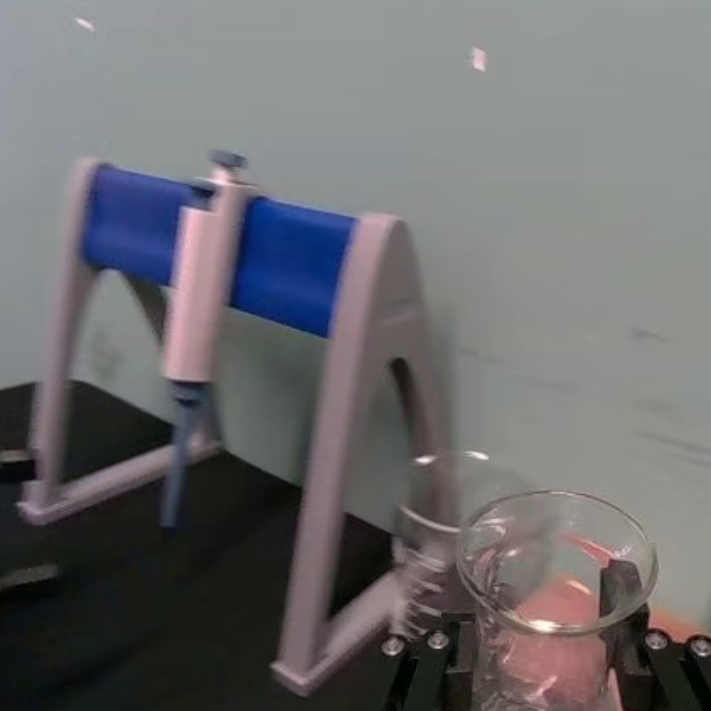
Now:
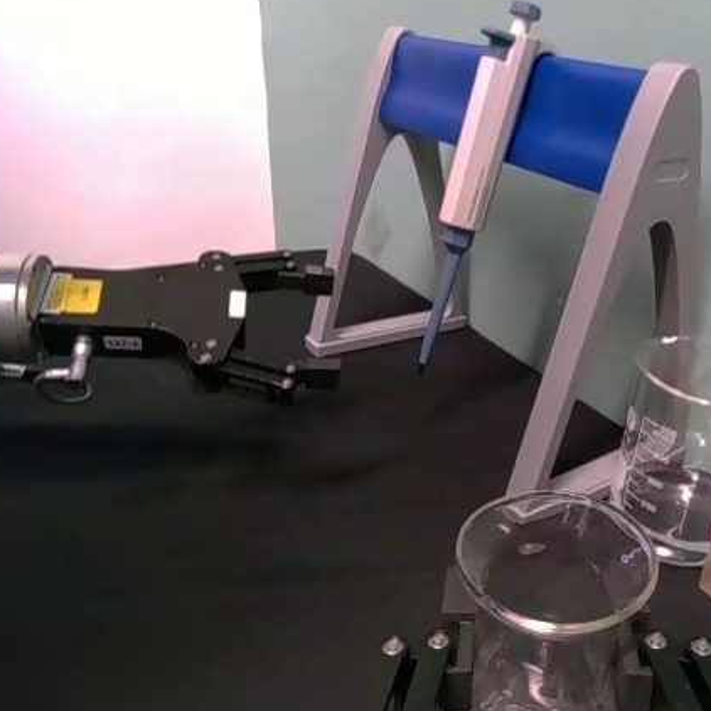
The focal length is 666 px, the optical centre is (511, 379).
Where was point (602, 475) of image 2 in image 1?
[384, 603]
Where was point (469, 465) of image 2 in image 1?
[238, 623]
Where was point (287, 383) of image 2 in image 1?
out of view
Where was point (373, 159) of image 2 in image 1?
[79, 296]
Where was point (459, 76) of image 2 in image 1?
[165, 219]
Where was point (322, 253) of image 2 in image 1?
[32, 390]
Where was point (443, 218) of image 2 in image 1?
[168, 372]
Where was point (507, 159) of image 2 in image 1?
[232, 303]
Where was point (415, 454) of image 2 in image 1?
[174, 624]
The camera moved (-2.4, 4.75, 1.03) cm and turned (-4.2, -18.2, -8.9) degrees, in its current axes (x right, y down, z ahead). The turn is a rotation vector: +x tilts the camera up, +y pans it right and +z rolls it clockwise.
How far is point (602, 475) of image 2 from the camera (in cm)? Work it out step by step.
Same point in image 1: (384, 603)
Lens distortion: small
With the camera's turn undone = (384, 603) rotated by (4.2, 18.2, 8.9) degrees = (569, 541)
Disparity in y = 541 - 475 = 66 px
Pixels from centre = 541 - 379 = 162 px
Depth = (focal length * move down - pixels from centre * move ahead) / disparity = (666 * 4.75 - 162 * 1.03) / 66 = (3163.5 - 166.86) / 66 = 2996.64 / 66 = 45.4 cm
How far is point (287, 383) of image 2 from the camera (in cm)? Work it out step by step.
Same point in image 1: out of view, so can't triangulate
Depth by eye: about 34.8 cm
